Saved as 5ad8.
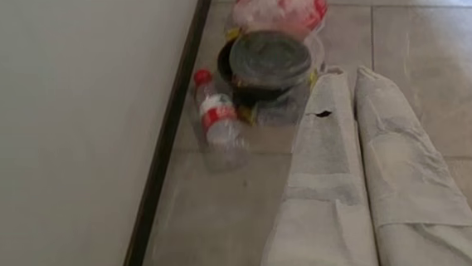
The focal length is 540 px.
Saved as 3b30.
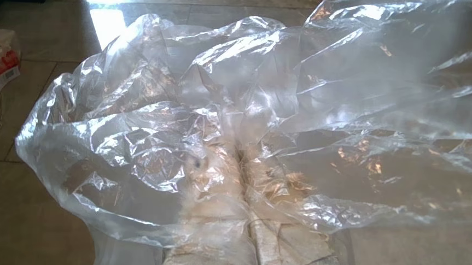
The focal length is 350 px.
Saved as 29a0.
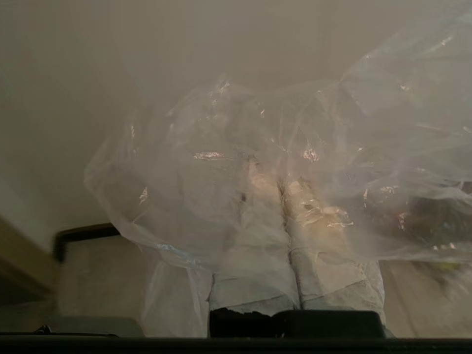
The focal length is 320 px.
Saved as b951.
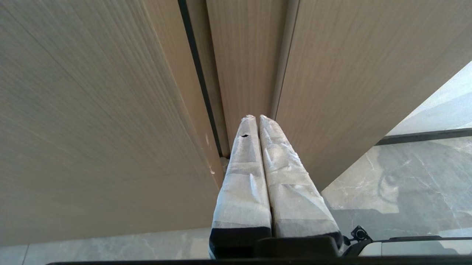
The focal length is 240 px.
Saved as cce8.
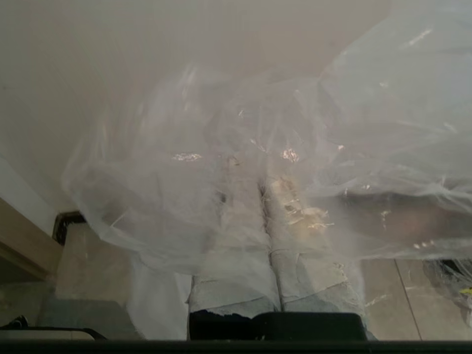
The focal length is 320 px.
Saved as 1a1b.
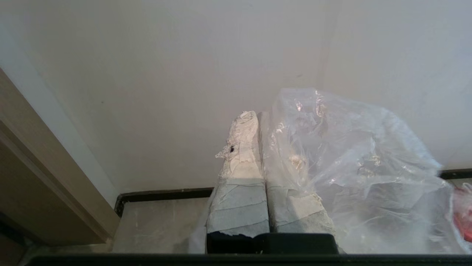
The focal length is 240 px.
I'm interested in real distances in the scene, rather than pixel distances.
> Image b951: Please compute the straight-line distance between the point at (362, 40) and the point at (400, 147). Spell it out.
Seventy-four centimetres
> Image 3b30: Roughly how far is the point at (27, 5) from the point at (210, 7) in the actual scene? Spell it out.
Seventy-three centimetres
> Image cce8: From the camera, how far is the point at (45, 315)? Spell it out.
Sixty-eight centimetres
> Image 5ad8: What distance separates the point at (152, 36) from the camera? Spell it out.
Ninety centimetres
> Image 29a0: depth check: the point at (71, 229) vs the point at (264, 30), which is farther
The point at (71, 229)
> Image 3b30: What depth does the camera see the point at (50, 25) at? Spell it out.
One hundred twenty-six centimetres
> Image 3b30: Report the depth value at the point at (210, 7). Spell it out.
One hundred thirty-seven centimetres
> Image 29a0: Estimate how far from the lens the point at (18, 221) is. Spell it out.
Seventy centimetres
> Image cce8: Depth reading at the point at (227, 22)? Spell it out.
Forty-one centimetres
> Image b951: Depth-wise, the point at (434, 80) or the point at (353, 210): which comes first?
The point at (434, 80)
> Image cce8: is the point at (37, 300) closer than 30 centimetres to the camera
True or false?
False
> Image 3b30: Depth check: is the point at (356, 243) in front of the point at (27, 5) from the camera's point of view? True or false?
True
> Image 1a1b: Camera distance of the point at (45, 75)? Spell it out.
Fifty-three centimetres
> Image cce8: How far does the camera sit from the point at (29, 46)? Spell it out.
Forty-two centimetres
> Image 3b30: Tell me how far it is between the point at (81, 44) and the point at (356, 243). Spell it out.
One hundred five centimetres
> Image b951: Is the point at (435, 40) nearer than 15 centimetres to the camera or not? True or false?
False
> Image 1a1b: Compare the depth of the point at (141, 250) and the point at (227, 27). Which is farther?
The point at (141, 250)
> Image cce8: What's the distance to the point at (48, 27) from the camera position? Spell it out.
Forty centimetres
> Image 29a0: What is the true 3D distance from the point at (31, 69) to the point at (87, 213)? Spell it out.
Forty-one centimetres
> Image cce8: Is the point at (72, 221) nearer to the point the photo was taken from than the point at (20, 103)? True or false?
False
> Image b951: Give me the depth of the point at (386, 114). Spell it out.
Thirty centimetres
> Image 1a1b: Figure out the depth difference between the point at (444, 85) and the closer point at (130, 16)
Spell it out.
Sixteen centimetres
